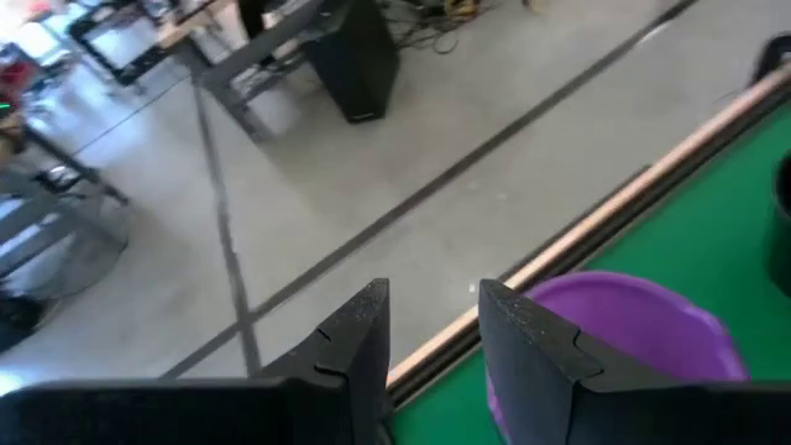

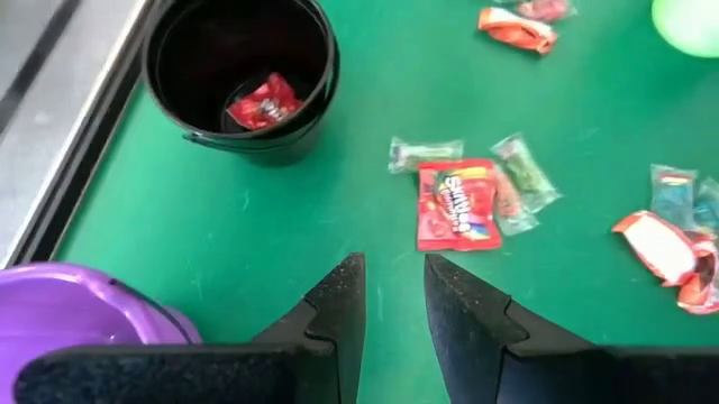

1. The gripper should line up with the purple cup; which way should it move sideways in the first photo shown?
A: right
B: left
A
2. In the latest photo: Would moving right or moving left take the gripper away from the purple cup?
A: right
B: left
A
